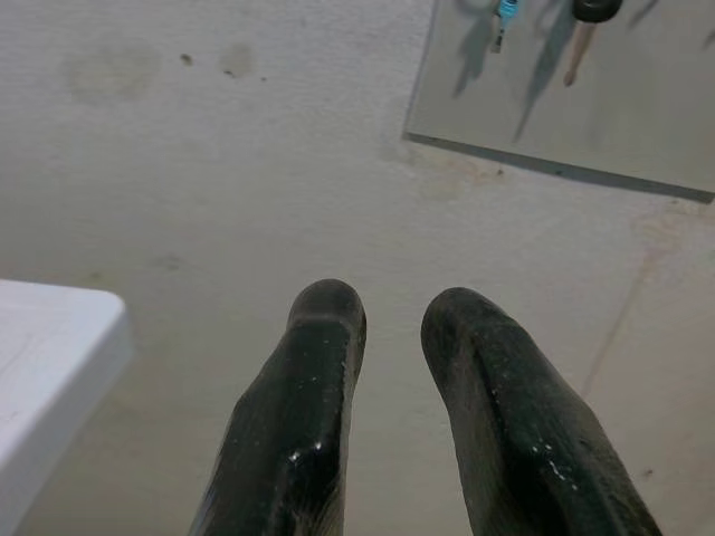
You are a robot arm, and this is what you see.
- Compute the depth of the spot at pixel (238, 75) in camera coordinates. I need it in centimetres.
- Estimated at 36.6 centimetres.
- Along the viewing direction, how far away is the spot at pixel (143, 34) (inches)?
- The camera is 13.9 inches from the spot at pixel (143, 34).
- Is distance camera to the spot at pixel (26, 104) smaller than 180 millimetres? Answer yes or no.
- no
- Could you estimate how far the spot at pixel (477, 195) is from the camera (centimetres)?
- The depth is 40.9 centimetres.
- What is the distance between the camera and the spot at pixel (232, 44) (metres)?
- 0.356 metres or so.
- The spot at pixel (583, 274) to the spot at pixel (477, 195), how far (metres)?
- roughly 0.140 metres
